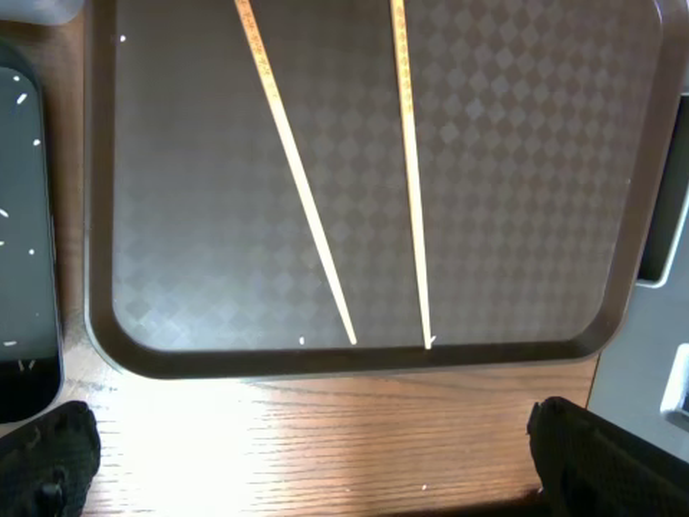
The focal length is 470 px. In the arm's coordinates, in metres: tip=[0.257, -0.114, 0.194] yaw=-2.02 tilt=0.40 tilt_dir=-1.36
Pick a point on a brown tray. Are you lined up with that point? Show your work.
Brown tray: pixel (547, 78)
Where the gripper would land: (203, 247)
Offset right in the picture ~ 0.239 m
Offset up in the picture ~ 0.110 m
Picture right, in the arm's axes = (cos(yaw), sin(yaw)) = (cos(-2.02), sin(-2.02)) = (-0.434, -0.901)
Picture up, in the arm's axes = (-sin(yaw), cos(yaw)) = (0.901, -0.434)
Move = offset right * picture right + offset up * picture up = 0.239 * (-0.434, -0.901) + 0.110 * (0.901, -0.434) = (-0.005, -0.263) m
Target = tip + move = (0.257, -0.114) + (-0.005, -0.263) = (0.252, -0.377) m
Length of the move = sqrt((-0.005)**2 + (-0.263)**2) = 0.263 m
Lined up (within 0.02 m)? 0.263 >= 0.02, so no
